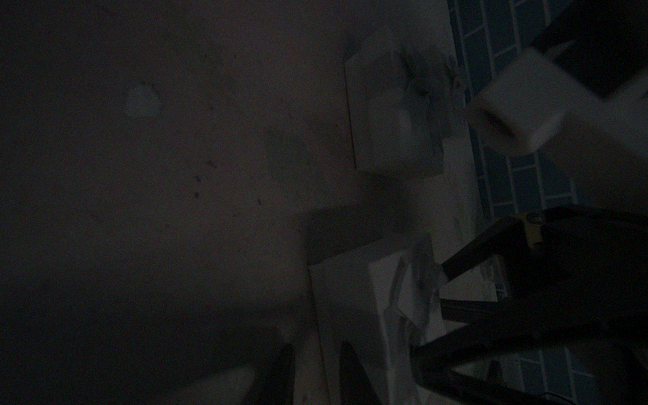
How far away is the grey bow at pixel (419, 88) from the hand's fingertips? Approximately 144 mm.
